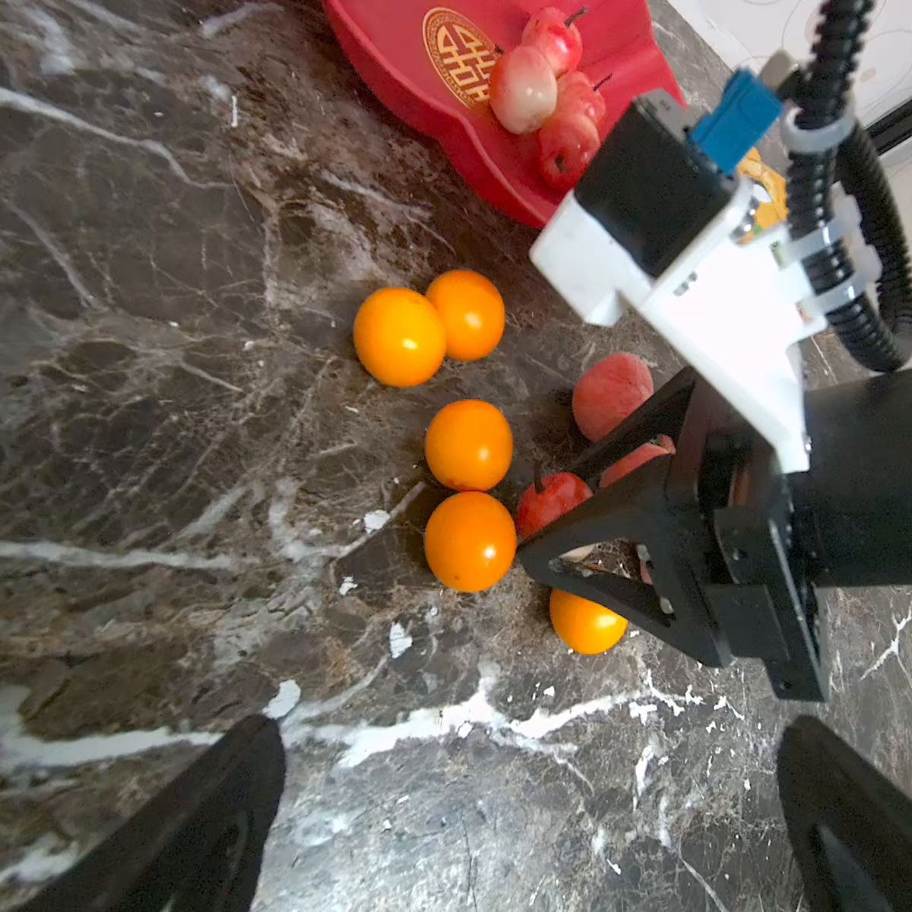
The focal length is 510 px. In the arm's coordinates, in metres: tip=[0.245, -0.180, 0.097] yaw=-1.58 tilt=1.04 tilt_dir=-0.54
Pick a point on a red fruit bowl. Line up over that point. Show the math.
Red fruit bowl: at (421, 52)
Going straight down, the gripper lands at: (341, 714)
Gap right in the picture ≈ -0.001 m
Gap up in the picture ≈ 0.276 m
Picture right, in the arm's axes = (cos(yaw), sin(yaw)) = (cos(-1.58), sin(-1.58)) = (-0.009, -1.000)
Picture up, in the arm's axes = (-sin(yaw), cos(yaw)) = (1.000, -0.009)
Move = gap right · picture right + gap up · picture up = -0.001 · (-0.009, -1.000) + 0.276 · (1.000, -0.009) = (0.276, -0.001) m
Goal = tip + move = (0.245, -0.180) + (0.276, -0.001) = (0.521, -0.181) m
Distance to move = √(0.276² + (-0.001)²) = 0.276 m
Lined up before moving (within 0.02 m)? 0.276 ≥ 0.02, so no
